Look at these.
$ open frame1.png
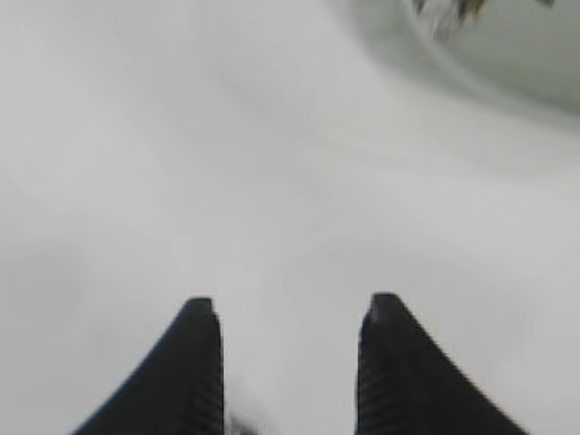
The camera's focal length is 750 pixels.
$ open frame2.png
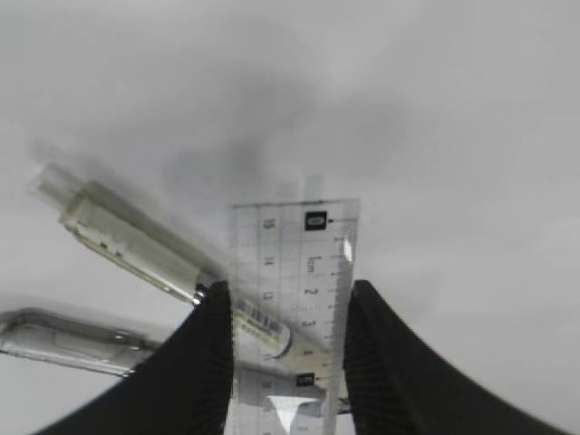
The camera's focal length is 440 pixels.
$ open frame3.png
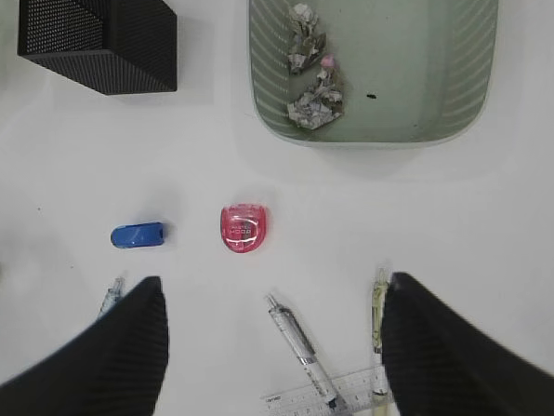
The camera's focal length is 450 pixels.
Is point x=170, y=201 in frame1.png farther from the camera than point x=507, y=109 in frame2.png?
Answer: Yes.
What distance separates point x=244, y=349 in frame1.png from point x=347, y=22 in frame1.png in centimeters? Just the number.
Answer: 11.8
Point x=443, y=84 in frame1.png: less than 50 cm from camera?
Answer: Yes.
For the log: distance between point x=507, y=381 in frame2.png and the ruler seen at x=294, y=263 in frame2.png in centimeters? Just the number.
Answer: 13.9
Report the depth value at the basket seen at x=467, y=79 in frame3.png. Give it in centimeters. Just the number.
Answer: 32.1
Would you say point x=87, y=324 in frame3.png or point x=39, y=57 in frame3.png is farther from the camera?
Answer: point x=87, y=324 in frame3.png
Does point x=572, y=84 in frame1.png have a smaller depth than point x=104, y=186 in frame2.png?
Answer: No.
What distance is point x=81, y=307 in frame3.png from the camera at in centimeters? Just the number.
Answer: 42.5
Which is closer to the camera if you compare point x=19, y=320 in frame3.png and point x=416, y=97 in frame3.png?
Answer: point x=416, y=97 in frame3.png
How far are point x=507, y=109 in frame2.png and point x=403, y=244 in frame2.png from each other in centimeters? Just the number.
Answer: 5.1
